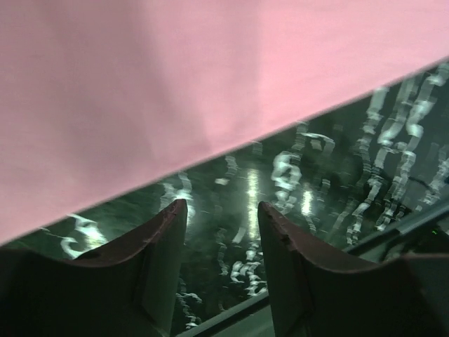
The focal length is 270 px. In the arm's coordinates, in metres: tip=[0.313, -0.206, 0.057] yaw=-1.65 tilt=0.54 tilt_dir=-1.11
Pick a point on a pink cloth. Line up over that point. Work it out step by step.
Pink cloth: at (123, 93)
Going straight down, the gripper lands at: (190, 163)
Offset right in the picture ≈ -0.033 m
Offset up in the picture ≈ 0.054 m
Picture right, in the arm's axes = (cos(yaw), sin(yaw)) = (cos(-1.65), sin(-1.65)) = (-0.079, -0.997)
Picture up, in the arm's axes = (-sin(yaw), cos(yaw)) = (0.997, -0.079)
Move = offset right · picture right + offset up · picture up = -0.033 · (-0.079, -0.997) + 0.054 · (0.997, -0.079) = (0.056, 0.029) m
New position = tip + move = (0.313, -0.206) + (0.056, 0.029) = (0.369, -0.177) m
Length of the move = √(0.056² + 0.029²) = 0.063 m
Lined up before the move (within 0.02 m)? 0.063 ≥ 0.02, so no
